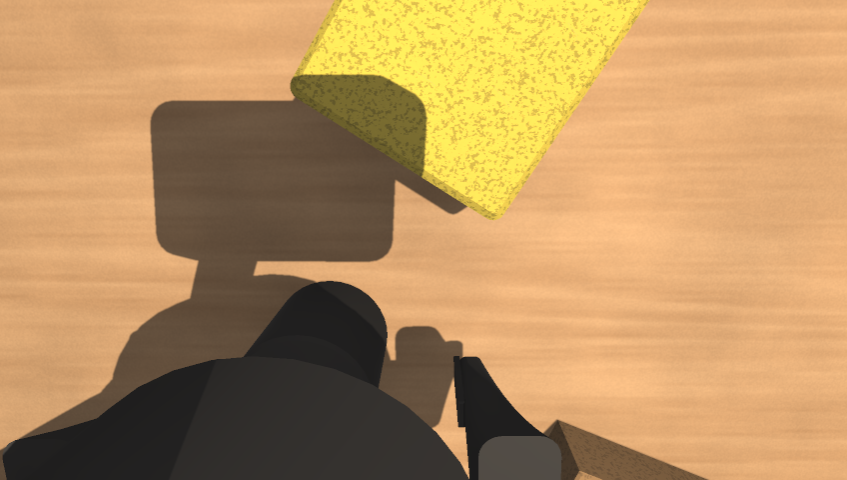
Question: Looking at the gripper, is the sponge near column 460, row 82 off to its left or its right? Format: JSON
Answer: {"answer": "right"}

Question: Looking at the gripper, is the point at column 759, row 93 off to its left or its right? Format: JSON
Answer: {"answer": "right"}

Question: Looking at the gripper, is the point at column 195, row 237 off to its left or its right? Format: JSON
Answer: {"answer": "left"}

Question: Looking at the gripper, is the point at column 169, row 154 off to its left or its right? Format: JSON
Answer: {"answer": "left"}

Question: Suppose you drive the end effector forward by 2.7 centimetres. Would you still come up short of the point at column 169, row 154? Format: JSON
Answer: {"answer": false}

